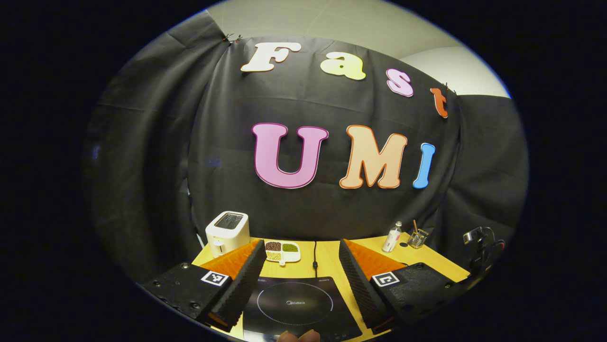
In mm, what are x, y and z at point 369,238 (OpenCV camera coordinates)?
(361, 404, 708)

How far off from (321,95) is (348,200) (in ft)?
1.76

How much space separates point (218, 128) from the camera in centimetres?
56.0

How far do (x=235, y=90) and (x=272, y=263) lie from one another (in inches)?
32.99

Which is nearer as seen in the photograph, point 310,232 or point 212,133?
point 212,133

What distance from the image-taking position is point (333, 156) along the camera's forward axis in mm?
611

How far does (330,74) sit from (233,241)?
2.765ft

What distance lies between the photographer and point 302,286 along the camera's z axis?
34.1 cm

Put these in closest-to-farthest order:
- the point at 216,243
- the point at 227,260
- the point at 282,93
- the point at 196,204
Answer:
1. the point at 227,260
2. the point at 216,243
3. the point at 282,93
4. the point at 196,204

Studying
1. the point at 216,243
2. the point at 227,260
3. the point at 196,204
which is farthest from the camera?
the point at 196,204

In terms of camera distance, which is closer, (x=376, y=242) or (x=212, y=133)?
(x=212, y=133)

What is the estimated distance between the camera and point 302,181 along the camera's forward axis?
2.051 ft

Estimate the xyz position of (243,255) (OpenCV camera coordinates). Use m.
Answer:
(-0.049, 0.077, 0.101)

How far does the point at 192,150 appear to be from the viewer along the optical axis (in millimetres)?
564

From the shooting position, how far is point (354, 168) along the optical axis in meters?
0.62

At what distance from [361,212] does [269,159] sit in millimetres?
505

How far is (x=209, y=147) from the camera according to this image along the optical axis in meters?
0.57

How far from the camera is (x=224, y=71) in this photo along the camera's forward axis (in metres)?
0.51

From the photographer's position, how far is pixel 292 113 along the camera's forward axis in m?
0.57

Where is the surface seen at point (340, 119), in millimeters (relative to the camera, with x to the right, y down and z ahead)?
(151, -255, 583)

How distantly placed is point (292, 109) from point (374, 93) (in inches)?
15.73

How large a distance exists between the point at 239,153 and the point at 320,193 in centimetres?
39.3

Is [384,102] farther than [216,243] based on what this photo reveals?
Yes
